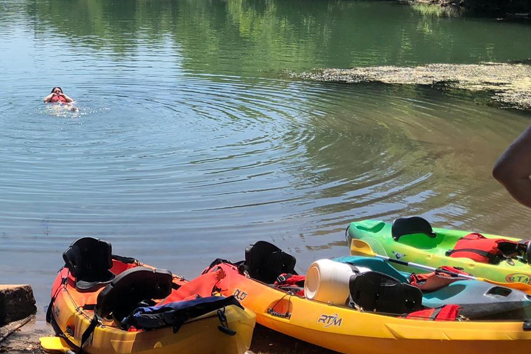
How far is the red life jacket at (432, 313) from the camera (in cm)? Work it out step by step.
Edge pixels: (405, 315), (458, 315)
True span ≈ 36.3 cm
Span in pixels = 458 − 405 = 53 px
Focal length ≈ 690 px
Depth = focal length × true span ÷ span in pixels = 690 × 36.3 ÷ 53 = 472.6 cm
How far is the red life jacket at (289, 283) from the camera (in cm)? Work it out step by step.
Edge pixels: (273, 283), (304, 283)
True span ≈ 25.7 cm
Span in pixels = 304 − 273 = 31 px
Depth = focal length × true span ÷ span in pixels = 690 × 25.7 ÷ 31 = 572.0 cm
